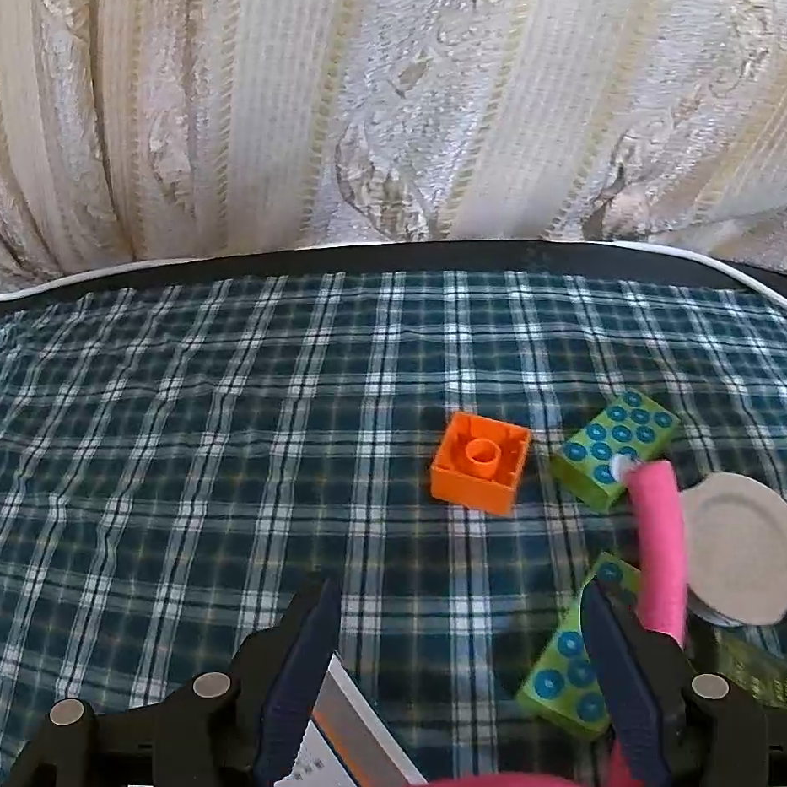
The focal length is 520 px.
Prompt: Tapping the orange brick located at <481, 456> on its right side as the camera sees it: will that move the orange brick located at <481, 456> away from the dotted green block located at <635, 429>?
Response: yes

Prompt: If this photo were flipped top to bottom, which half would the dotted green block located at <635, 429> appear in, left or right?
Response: right

